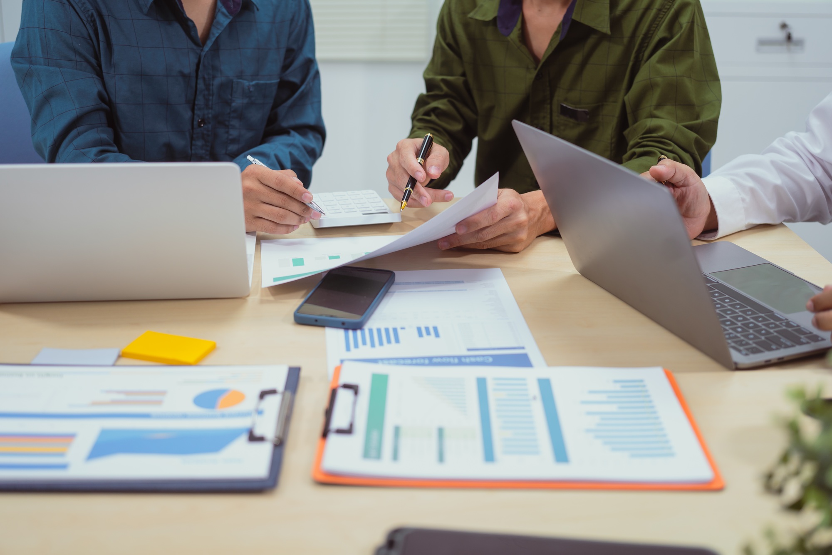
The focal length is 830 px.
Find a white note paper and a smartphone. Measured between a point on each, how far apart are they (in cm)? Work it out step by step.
White note paper: at (517, 424), depth ≈ 64.4 cm
Smartphone: at (345, 297), depth ≈ 84.5 cm
Offset in the image plane ≈ 17.8 cm
Depth offset = 84.5 − 64.4 = 20.1 cm
Distance = √(offset in the image plane² + depth offset²) = √(17.8² + 20.1²) = 26.8 cm
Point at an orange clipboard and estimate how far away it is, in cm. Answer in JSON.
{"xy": [518, 482], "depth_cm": 59.5}
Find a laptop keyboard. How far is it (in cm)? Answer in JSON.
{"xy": [754, 322], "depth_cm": 79.0}
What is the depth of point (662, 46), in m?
1.23
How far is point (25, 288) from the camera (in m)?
0.83
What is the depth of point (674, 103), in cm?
119.7
